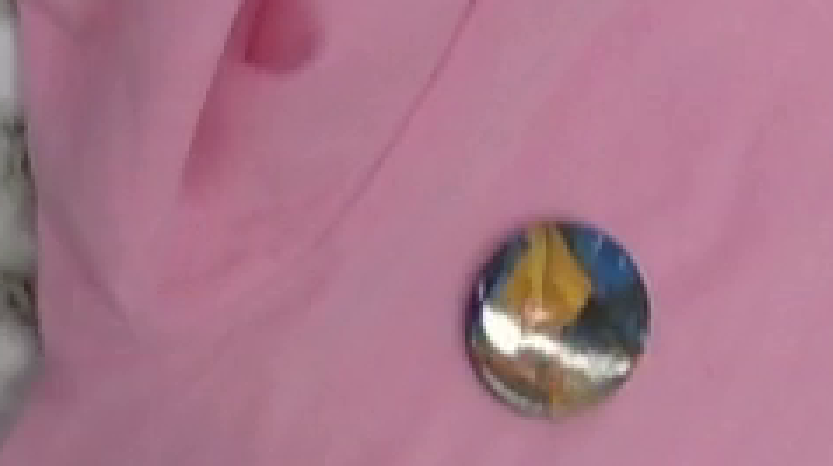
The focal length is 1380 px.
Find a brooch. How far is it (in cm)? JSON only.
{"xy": [561, 317], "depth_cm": 30.9}
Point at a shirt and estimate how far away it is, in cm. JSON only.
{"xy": [775, 68], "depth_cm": 32.3}
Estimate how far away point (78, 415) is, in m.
0.279
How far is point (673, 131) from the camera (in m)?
0.316
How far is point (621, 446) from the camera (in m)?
0.322
